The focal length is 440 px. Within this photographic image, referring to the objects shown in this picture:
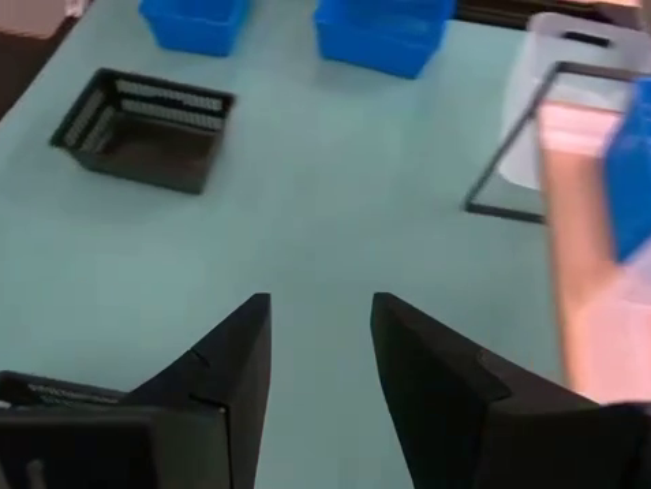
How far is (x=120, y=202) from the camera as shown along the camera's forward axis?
17.19 inches

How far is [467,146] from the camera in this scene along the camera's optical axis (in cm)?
52.7

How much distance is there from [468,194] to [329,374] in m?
0.232

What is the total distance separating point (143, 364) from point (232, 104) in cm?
26.6

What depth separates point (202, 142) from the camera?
1.585 ft

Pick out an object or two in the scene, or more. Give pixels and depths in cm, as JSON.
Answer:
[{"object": "baskets", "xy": [146, 133], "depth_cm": 48.4}]

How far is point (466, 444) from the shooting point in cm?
6.8

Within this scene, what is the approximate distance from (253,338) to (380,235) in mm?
383

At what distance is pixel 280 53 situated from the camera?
0.574 m

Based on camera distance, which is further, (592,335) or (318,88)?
(318,88)

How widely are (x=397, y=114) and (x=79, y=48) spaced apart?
1.343ft

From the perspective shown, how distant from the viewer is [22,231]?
0.408m

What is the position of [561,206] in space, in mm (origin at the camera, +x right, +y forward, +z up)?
(157, 310, 25)

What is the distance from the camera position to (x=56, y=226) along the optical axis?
1.364 ft

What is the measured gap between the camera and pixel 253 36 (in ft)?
1.921

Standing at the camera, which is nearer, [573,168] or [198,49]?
[573,168]

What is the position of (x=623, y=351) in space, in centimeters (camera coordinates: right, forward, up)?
(16.6, 26.1, -6.0)

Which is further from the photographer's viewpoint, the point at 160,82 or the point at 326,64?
the point at 326,64
